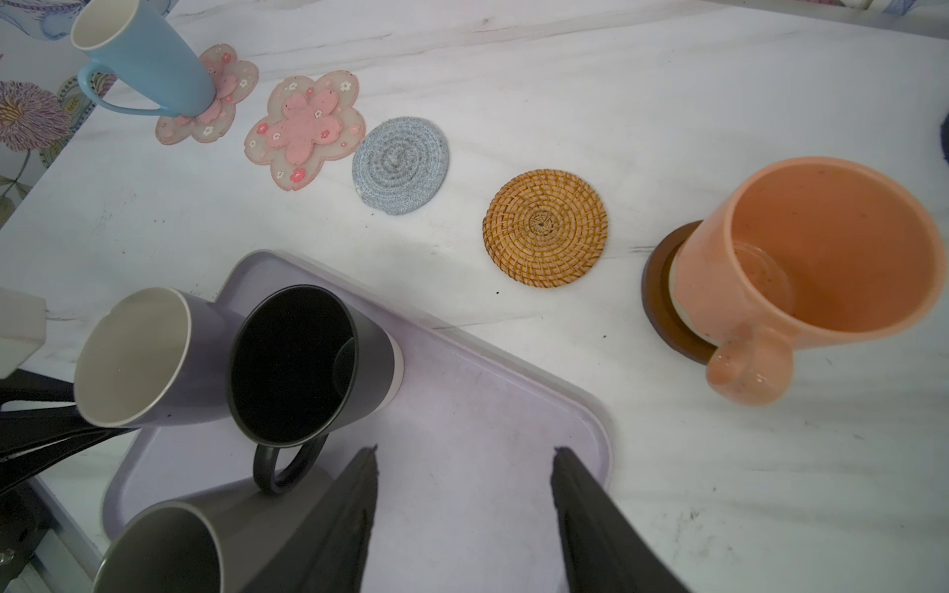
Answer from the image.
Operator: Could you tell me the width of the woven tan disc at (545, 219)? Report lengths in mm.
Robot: about 106 mm
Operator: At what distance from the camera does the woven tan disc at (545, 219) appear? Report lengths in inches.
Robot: about 11.8 in
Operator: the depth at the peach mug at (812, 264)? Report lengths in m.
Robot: about 0.215 m
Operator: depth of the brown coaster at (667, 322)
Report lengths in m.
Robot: about 0.252 m
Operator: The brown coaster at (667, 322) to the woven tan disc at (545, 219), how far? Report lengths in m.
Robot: about 0.125 m
